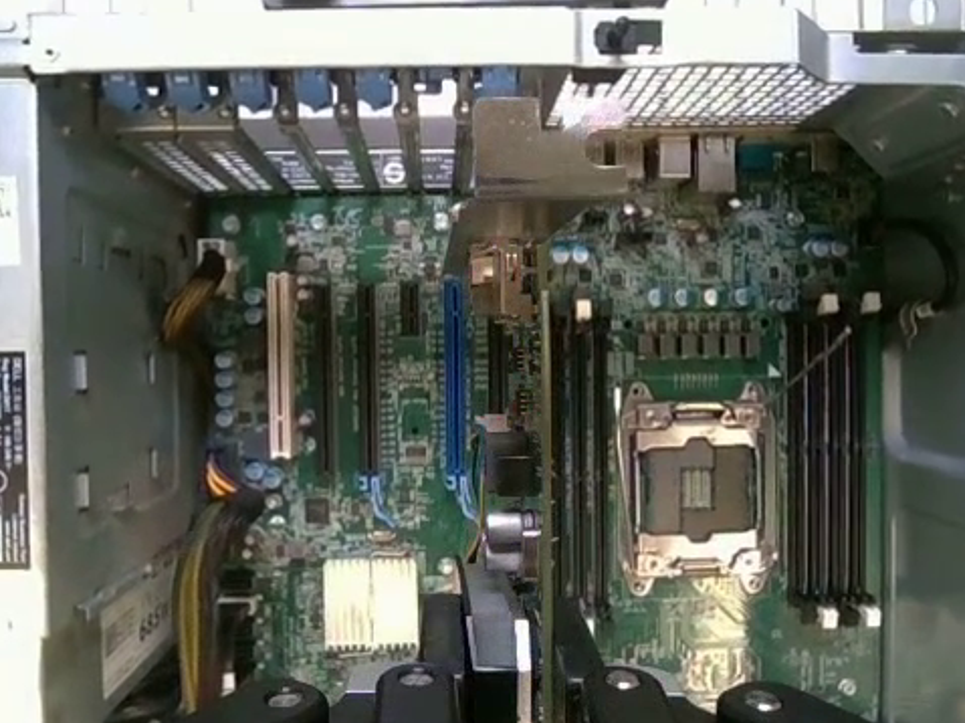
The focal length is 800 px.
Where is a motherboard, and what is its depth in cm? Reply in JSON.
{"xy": [642, 386], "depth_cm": 37.8}
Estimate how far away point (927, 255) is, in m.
0.345
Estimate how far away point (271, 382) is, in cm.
36.4
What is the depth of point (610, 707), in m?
0.108
